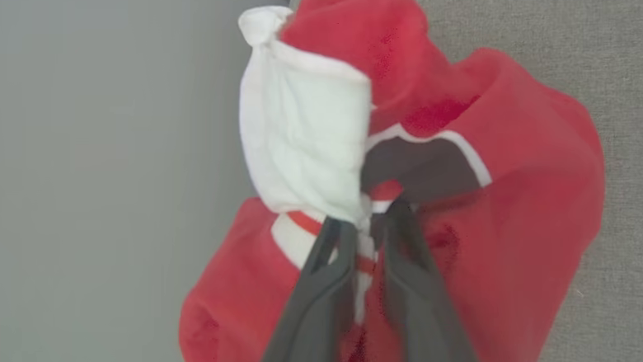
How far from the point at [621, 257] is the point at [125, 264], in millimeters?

404 mm

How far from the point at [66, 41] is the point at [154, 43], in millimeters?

87 mm

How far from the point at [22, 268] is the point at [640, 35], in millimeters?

455 mm

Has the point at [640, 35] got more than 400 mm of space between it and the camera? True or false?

false

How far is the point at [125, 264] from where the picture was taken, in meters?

0.405 m

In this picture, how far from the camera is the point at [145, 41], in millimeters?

415 mm

